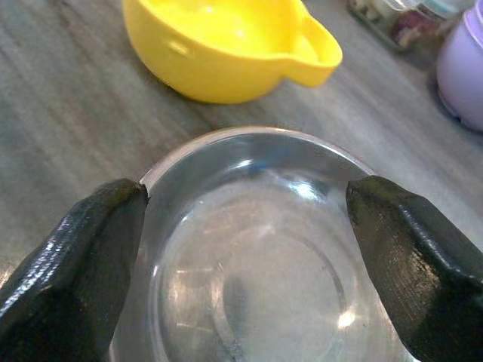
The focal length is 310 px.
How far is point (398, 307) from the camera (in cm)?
6.9
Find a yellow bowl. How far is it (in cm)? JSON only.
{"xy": [216, 50], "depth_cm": 13.4}
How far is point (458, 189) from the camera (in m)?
0.23
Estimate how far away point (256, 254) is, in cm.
15.0
